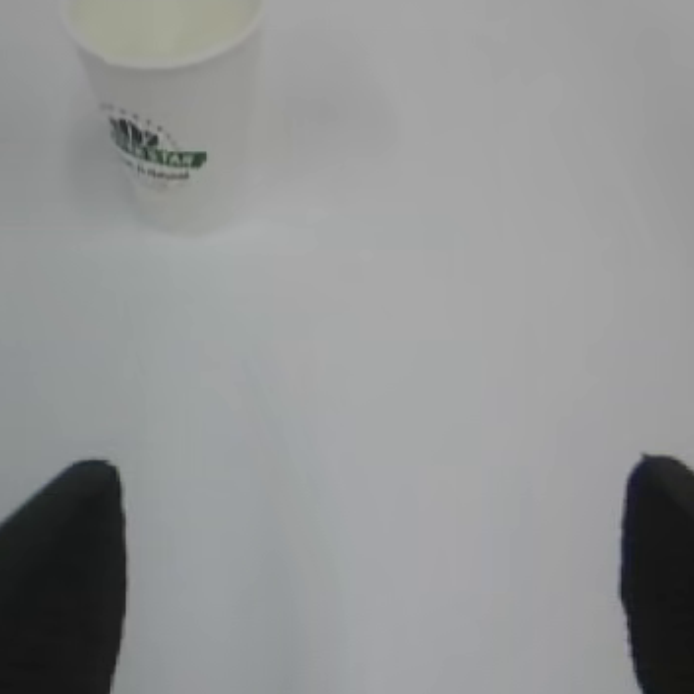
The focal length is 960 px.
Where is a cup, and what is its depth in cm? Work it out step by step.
Pixel: (162, 18)
Opposite edges: (107, 113), (258, 53)
Apparent size = √((258 − 107)² + (113 − 53)²) = 162 px
Real size ≈ 7.0 cm
Distance = focal length × real size ÷ apparent size = 960 × 7.0 ÷ 162 = 41.5 cm
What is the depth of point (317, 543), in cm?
37.4
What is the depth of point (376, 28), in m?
0.594
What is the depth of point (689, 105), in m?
0.550
